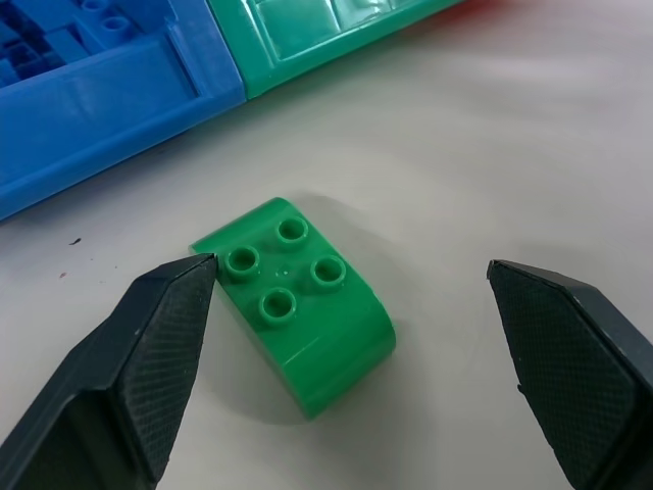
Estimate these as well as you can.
Guess how far the square green block at (x=320, y=326) is from the lens.
=> about 0.107 metres
Guess how far the blue block at (x=57, y=145) is from the lens.
=> about 0.119 metres
What is the longest dimension of the square green block at (x=320, y=326)?
=> about 0.059 metres
gripper aperture needed for the square green block at (x=320, y=326)?
=> about 0.032 metres
